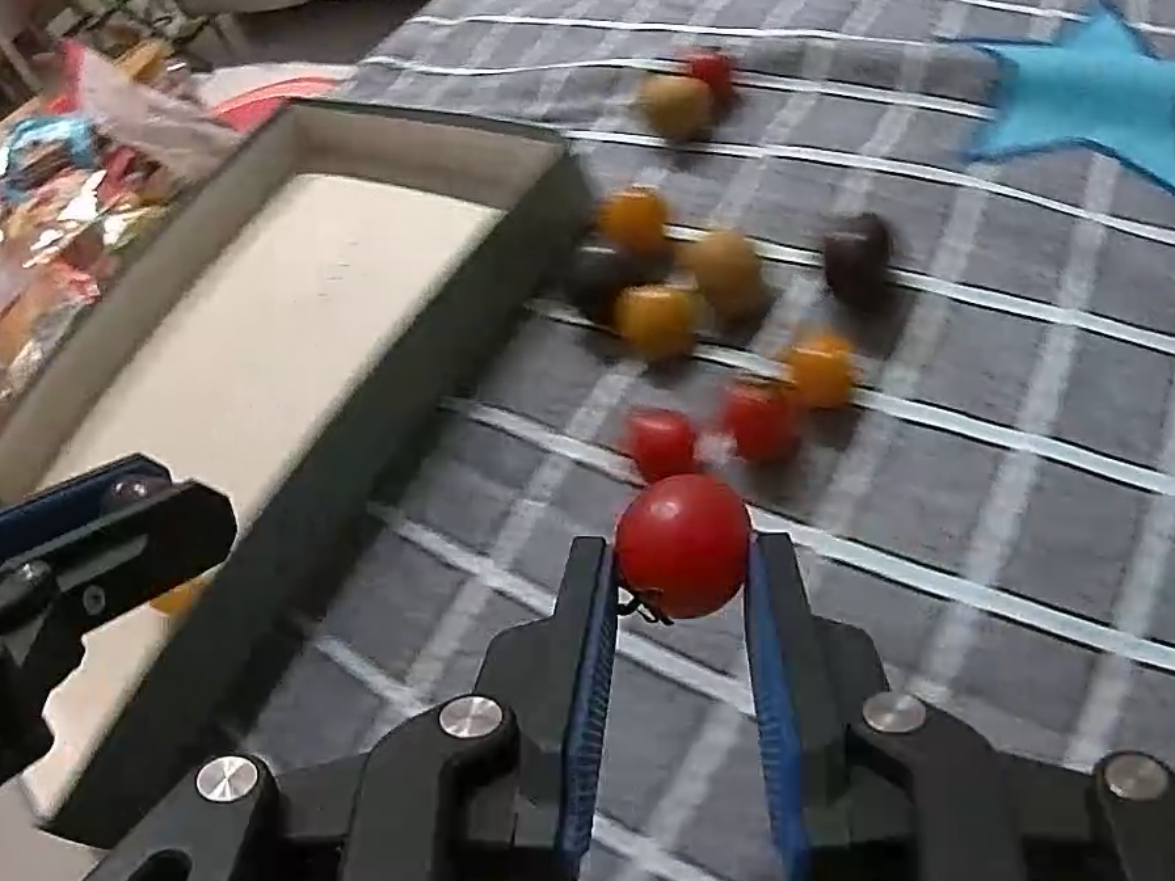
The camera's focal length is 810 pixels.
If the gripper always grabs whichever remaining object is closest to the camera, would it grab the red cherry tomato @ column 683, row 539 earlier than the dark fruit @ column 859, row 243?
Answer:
yes
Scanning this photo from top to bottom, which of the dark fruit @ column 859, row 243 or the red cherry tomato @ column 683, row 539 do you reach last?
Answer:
the red cherry tomato
